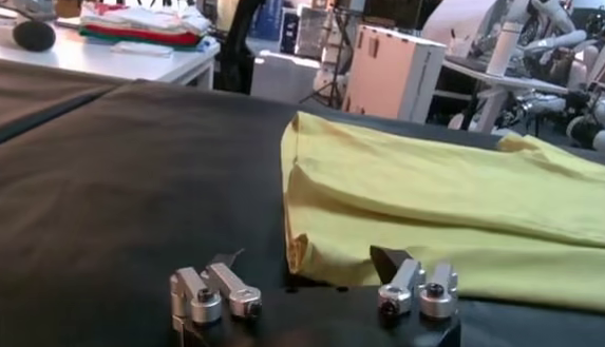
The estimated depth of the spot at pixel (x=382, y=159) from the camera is 42.1 centimetres.
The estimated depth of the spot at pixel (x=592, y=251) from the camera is 30.1 centimetres.
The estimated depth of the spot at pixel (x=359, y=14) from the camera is 292.8 centimetres.
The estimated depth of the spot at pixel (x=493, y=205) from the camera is 36.4 centimetres.
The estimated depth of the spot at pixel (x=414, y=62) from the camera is 115.3 centimetres.
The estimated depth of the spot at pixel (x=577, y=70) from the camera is 400.4 centimetres.
